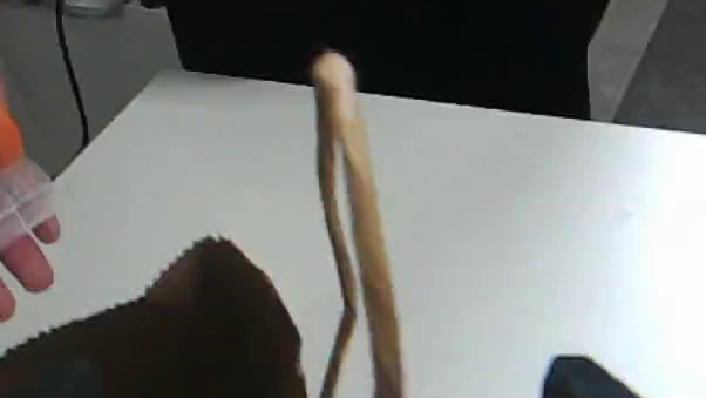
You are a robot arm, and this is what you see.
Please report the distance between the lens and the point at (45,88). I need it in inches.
~53.2 in

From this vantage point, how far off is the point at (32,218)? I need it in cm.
~44.4 cm

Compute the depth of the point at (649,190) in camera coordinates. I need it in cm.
~61.0 cm

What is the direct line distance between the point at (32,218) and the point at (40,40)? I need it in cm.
~92.1 cm

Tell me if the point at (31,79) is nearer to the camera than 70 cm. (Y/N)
N

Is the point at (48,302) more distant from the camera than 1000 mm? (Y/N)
N

